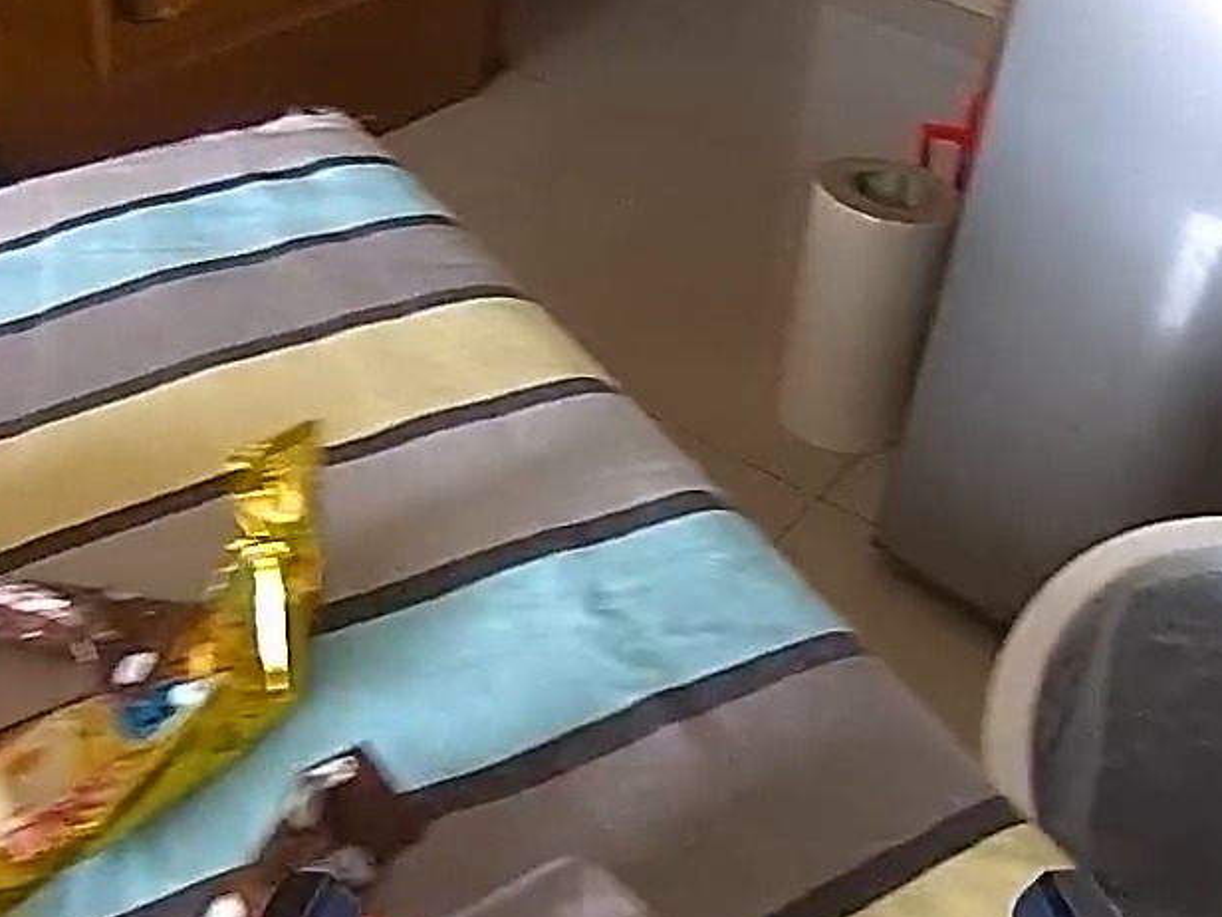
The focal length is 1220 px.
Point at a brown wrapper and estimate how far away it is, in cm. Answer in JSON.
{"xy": [18, 604], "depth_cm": 21.0}
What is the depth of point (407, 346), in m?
0.320
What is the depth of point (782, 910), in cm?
21.1
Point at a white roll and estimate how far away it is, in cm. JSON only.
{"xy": [871, 296], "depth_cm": 102.5}
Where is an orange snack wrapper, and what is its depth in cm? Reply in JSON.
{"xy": [38, 802], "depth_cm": 18.4}
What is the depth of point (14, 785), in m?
0.184
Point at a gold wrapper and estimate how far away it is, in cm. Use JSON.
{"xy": [270, 574], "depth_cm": 22.0}
